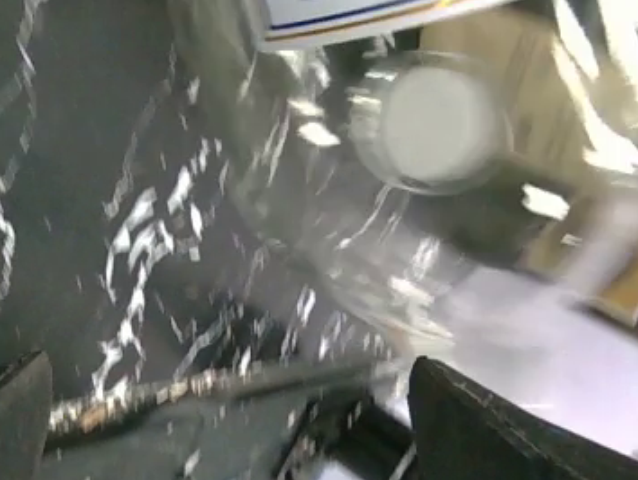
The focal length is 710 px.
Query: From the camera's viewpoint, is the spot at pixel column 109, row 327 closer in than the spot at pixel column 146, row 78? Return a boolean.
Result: False
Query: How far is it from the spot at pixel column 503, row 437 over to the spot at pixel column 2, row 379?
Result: 3.2 inches.
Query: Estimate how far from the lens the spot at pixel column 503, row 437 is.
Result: 4.0 inches.
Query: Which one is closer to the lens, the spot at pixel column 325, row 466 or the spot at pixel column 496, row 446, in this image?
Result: The spot at pixel column 496, row 446.
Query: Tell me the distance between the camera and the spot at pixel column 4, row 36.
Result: 6.2 inches.
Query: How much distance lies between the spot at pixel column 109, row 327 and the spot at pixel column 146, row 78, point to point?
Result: 3.6 inches.
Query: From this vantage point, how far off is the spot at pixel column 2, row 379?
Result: 4.6 inches.
